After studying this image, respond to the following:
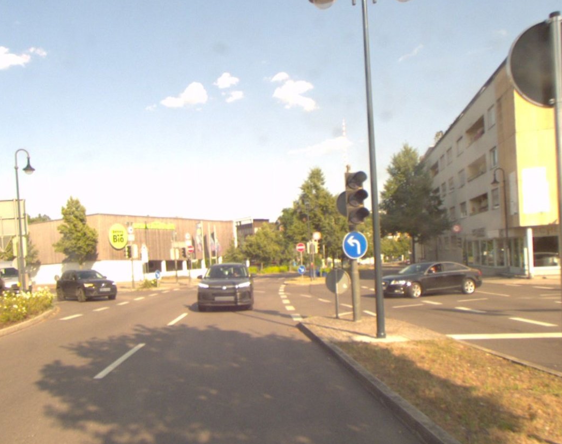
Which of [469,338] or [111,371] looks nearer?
[111,371]

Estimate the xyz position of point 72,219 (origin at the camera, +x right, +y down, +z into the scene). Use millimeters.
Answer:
(-23390, -164, 52042)

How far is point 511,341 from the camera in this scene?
953 cm

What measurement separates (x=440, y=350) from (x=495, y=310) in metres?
7.88

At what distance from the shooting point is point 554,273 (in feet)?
102

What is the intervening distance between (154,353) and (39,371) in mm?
2119

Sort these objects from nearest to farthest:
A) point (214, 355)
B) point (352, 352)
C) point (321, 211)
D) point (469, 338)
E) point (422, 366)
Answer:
point (422, 366) → point (352, 352) → point (214, 355) → point (469, 338) → point (321, 211)

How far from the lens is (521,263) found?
32.1 meters

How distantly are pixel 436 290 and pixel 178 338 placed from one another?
12679 mm

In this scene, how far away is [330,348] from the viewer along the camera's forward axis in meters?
8.33

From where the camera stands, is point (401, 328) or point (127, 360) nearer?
point (127, 360)

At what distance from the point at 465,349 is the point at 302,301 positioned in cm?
1175

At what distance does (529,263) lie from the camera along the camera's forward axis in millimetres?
31311

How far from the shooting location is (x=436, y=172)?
5694 centimetres

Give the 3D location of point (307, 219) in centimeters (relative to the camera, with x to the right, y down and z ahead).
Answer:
(245, -8, 5348)

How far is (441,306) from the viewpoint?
657 inches

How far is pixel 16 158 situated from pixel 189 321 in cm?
1227

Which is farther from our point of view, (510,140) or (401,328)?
(510,140)

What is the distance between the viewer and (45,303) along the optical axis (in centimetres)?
1661

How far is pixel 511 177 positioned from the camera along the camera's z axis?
31226mm

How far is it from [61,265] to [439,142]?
4704cm

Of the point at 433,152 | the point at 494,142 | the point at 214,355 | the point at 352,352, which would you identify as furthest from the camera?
the point at 433,152

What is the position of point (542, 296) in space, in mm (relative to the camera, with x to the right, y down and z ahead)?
(9889, 2965, 19746)
